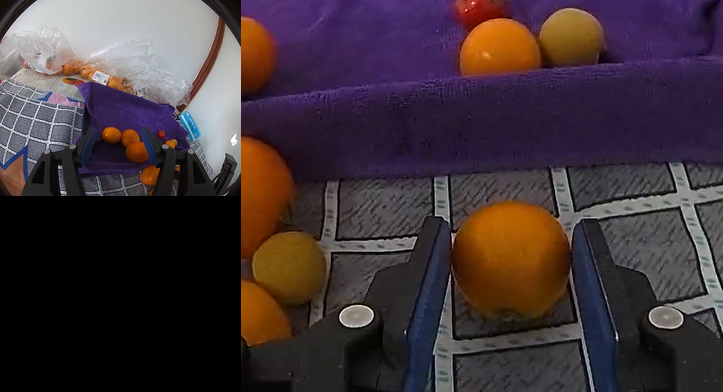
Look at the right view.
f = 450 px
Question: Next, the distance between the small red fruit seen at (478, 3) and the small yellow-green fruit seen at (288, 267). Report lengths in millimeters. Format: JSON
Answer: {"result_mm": 136}

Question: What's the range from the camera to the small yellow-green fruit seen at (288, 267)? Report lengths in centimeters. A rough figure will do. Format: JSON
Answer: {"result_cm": 13}

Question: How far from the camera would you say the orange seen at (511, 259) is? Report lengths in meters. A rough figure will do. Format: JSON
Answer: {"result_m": 0.11}

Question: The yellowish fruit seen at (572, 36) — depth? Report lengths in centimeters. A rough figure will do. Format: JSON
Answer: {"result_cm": 16}

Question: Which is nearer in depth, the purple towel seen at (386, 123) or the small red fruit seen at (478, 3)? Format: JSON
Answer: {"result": "purple towel"}

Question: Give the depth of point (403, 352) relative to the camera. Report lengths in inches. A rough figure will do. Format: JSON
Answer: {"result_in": 3}

